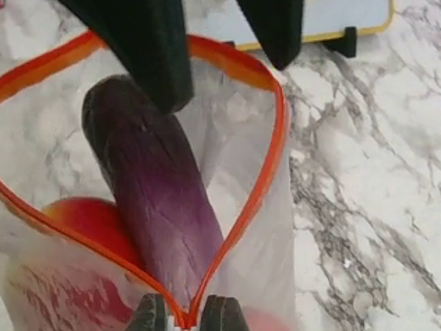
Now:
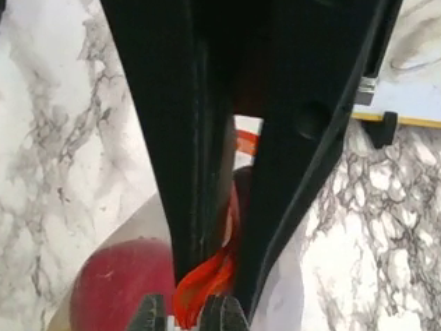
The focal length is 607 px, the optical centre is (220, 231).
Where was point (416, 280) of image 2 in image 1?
[299, 198]
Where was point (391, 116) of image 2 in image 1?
[229, 46]
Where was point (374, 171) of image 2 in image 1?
[229, 105]
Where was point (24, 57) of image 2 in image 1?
out of view
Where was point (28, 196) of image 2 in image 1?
out of view
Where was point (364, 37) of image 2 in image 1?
moved
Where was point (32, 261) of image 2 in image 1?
out of view
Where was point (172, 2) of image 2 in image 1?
moved
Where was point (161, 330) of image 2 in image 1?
on the gripper
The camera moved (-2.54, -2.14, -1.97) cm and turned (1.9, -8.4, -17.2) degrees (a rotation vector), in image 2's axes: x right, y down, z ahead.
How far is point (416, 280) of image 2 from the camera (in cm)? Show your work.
Match in image 1: (299, 198)
Lens distortion: small
With the camera's turn undone = (299, 198) rotated by (-1.9, 8.4, 17.2) degrees = (394, 256)
Parallax in y = 256 - 280 = -24 px
Pixels from centre = 256 - 231 = 25 px
Depth = (focal length * move down - pixels from centre * move ahead) / parallax = (607 * (-2.14) - 25 * (-1.97)) / (-24) = (-1298.98 - (-49.25)) / (-24) = -1249.73 / (-24) = 52.1 cm
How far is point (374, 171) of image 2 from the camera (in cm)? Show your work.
Match in image 1: (229, 105)
Lens distortion: small
With the camera's turn undone = (229, 105) rotated by (-1.9, 8.4, 17.2) degrees = (352, 145)
Parallax in y = 145 - 171 = -26 px
Pixels from centre = 145 - 231 = -86 px
Depth = (focal length * move down - pixels from centre * move ahead) / parallax = (607 * (-2.14) - (-86) * (-1.97)) / (-26) = (-1298.98 - 169.42) / (-26) = -1468.4 / (-26) = 56.5 cm
